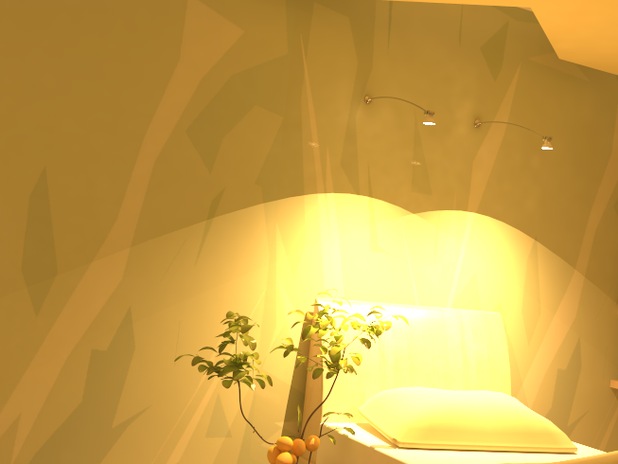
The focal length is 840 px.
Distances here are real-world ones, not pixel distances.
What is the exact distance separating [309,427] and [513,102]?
6.19ft

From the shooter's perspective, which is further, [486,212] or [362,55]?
[486,212]

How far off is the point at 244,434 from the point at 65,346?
84 cm

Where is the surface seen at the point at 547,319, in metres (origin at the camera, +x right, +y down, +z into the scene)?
(1.23, 0.45, 4.28)

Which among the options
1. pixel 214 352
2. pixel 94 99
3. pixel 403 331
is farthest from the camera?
pixel 403 331

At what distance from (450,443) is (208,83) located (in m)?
1.72

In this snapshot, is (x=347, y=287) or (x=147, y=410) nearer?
(x=147, y=410)

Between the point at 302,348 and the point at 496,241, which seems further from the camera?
the point at 496,241

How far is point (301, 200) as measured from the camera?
11.9 ft

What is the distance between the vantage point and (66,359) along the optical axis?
126 inches

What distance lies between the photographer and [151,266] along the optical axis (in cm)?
335

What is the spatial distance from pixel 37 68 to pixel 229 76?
752 millimetres

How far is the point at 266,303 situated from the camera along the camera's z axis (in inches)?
140

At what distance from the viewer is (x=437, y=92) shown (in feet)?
13.0

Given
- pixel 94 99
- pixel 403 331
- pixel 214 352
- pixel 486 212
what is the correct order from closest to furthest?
pixel 94 99, pixel 214 352, pixel 403 331, pixel 486 212

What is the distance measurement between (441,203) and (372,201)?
1.25 feet

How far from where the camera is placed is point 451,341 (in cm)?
385

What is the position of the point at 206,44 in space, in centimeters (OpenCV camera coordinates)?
(-41, -75, 344)

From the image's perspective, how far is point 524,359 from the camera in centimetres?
421

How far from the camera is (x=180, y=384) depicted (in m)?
3.40

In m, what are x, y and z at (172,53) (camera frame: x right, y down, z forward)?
(-0.54, -0.70, 3.38)

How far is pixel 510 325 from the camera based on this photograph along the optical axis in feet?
13.7

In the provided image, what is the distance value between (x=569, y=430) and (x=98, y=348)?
2522 millimetres
